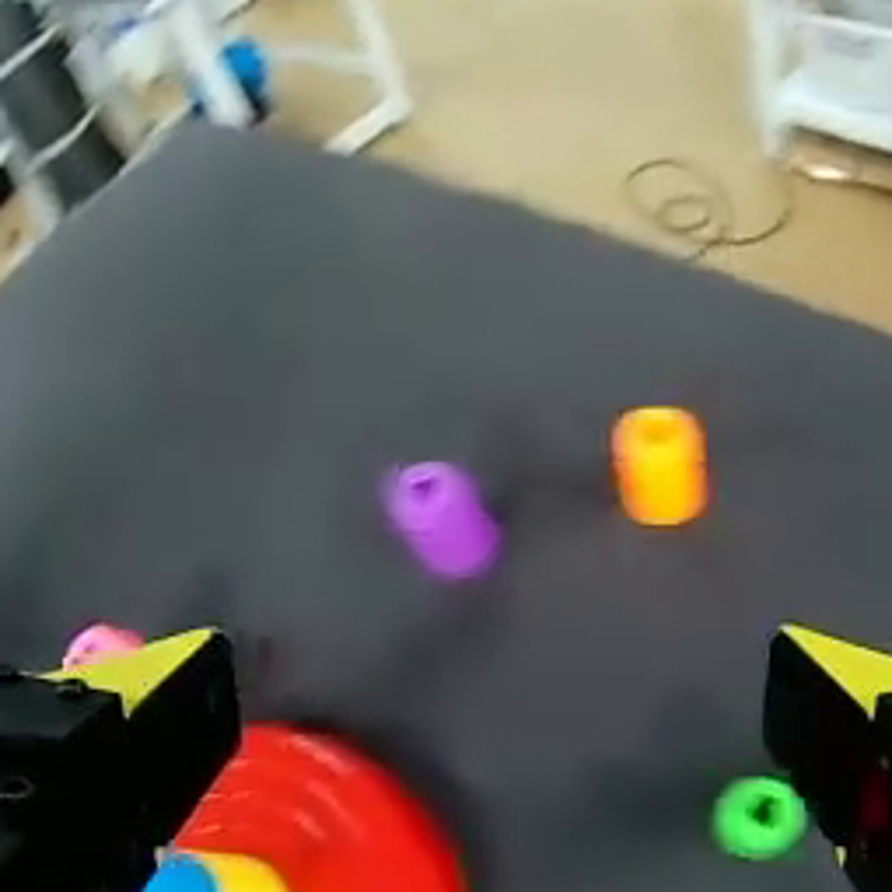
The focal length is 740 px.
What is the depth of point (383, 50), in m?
1.980
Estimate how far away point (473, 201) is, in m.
0.516
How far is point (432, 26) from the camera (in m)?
2.461
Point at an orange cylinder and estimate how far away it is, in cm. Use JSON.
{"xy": [655, 442], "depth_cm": 31.9}
